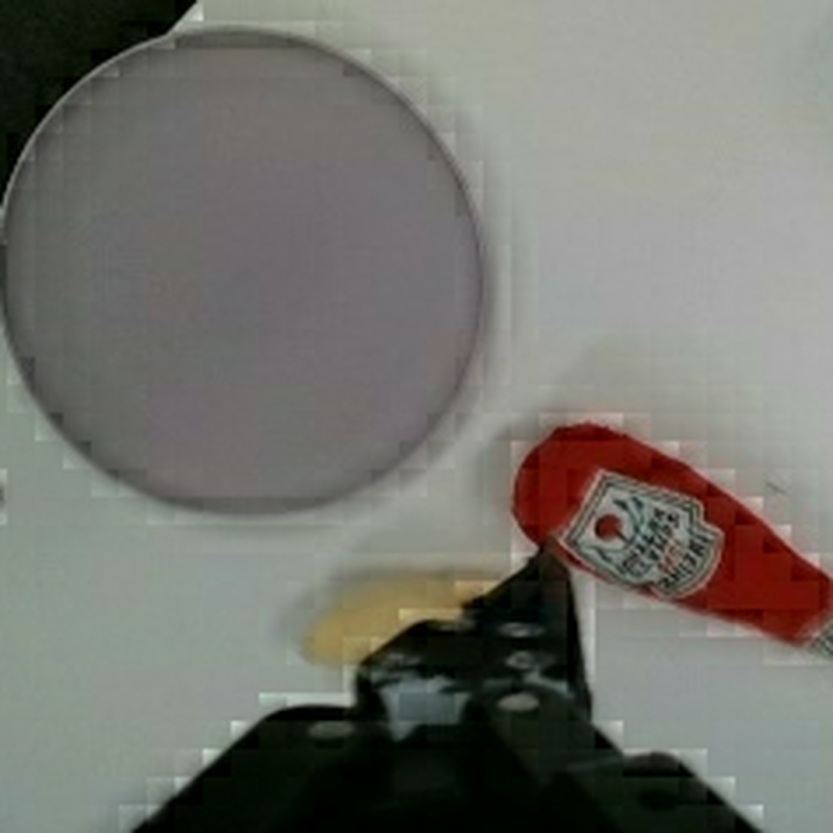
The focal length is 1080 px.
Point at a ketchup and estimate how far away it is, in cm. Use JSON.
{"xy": [673, 547], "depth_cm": 53.0}
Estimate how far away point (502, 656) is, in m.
0.124
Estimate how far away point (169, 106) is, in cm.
47.9
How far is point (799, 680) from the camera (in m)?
0.566
